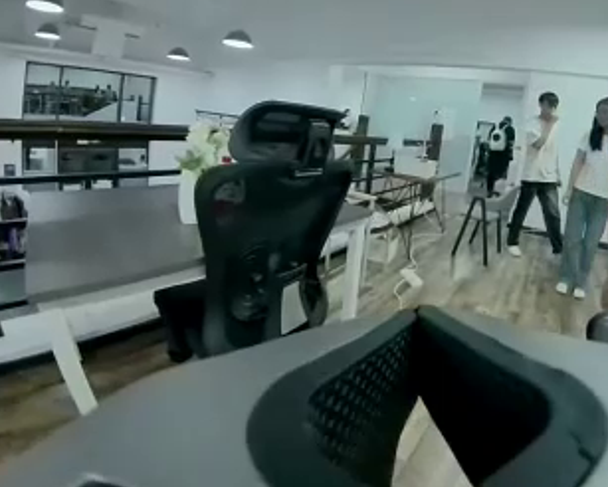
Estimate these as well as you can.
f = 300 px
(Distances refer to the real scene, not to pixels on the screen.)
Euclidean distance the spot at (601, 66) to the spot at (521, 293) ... 280.3 cm.
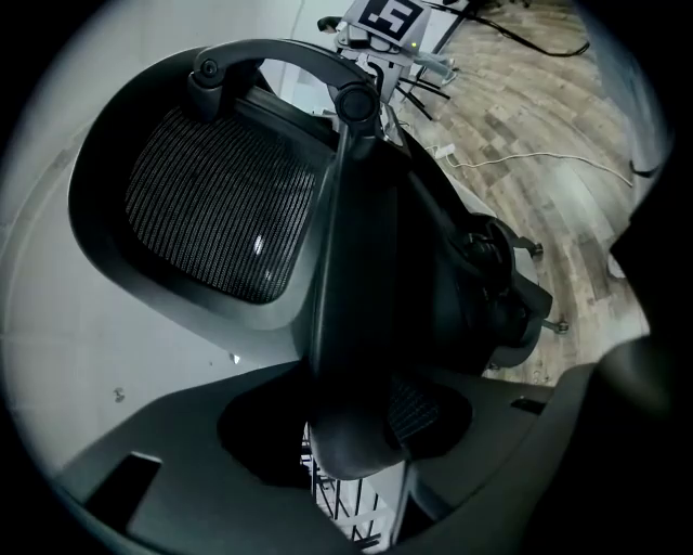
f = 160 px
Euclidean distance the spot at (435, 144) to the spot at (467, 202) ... 117.4 cm.
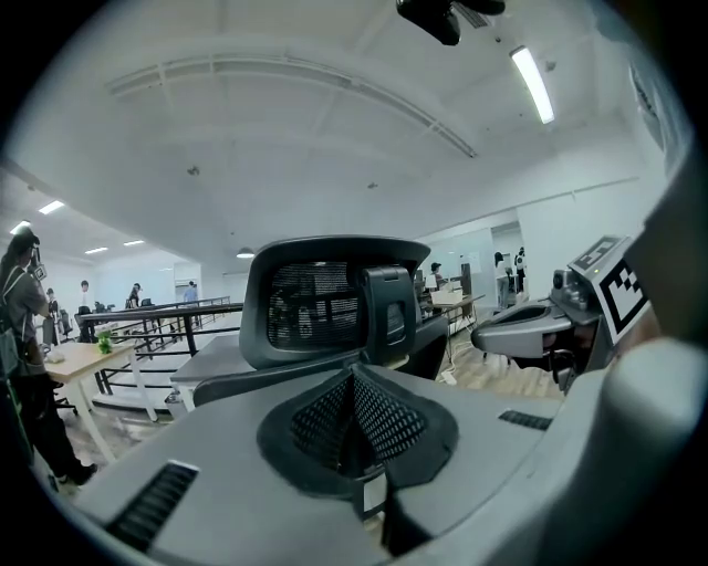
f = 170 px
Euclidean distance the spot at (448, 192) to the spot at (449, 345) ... 304.8 cm.
